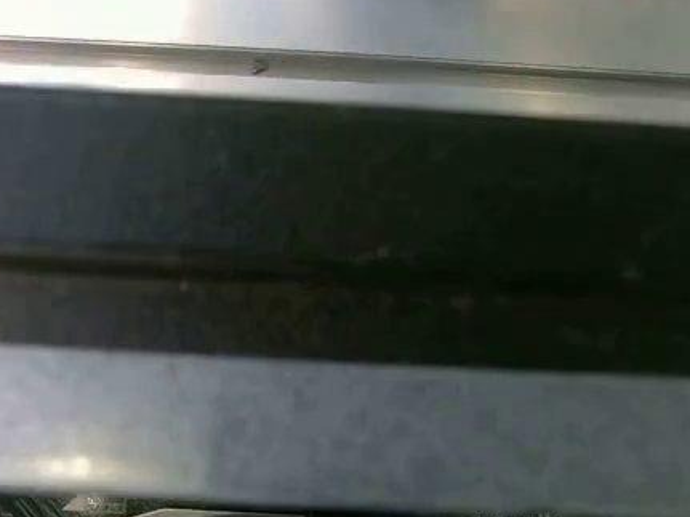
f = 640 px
Does pixel (x=88, y=47) fall at a range of less than 100 mm from the camera? Answer: no
How much distance separates the camera from pixel (x=666, y=87), in millimetres? Roughly is fine. Answer: about 228 mm
how far away is pixel (x=176, y=79) from the camera in this shot
Give it in millimetres. Roughly is fine. Answer: about 213 mm
Measure the straight-line distance from pixel (x=176, y=79) to pixel (x=216, y=61). Give it in millimetres. Roughly is fine. Answer: about 15 mm
how far pixel (x=666, y=87) from pixel (x=144, y=34)
Give it in millimetres. Roughly is fine. Answer: about 182 mm
Distance of pixel (x=144, y=34) from the lens, in millimetres? Roughly is fine. Answer: about 210 mm
